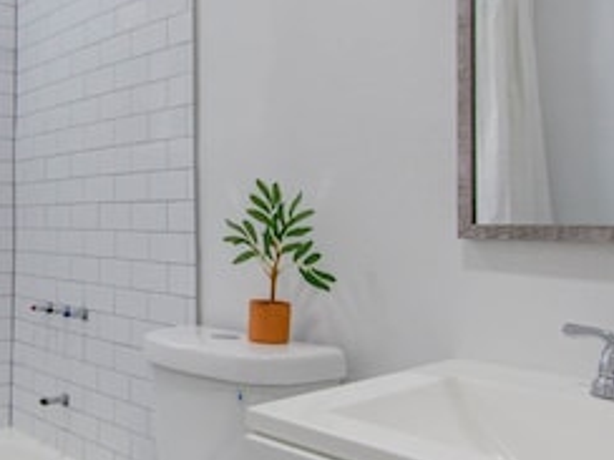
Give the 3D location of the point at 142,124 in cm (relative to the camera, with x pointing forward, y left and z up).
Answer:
(214, 49, 31)

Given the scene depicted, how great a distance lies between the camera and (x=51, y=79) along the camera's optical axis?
8.22 ft

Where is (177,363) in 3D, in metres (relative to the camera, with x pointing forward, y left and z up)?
(1.56, 0.28, -0.29)

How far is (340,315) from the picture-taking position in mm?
1687

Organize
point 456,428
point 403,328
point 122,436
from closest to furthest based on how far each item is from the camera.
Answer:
point 456,428
point 403,328
point 122,436

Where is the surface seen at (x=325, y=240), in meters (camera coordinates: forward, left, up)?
(1.71, -0.03, -0.02)

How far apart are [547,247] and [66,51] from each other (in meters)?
1.70

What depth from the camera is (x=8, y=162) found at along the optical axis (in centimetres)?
267

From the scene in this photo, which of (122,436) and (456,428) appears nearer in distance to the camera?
(456,428)

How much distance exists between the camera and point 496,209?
1.46m

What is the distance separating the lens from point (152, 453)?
2.07 m

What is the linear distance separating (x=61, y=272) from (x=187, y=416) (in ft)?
3.50

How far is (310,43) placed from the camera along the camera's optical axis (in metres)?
1.77

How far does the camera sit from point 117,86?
7.32ft

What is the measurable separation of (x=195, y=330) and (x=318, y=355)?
386 millimetres

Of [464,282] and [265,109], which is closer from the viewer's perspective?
[464,282]

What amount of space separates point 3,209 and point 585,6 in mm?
2041

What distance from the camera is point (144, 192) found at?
212cm

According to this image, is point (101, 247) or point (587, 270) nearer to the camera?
point (587, 270)

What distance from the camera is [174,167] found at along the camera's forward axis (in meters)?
2.04

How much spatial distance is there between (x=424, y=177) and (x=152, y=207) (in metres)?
0.85

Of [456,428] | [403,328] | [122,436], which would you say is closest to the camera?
[456,428]

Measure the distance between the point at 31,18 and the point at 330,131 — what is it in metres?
1.49
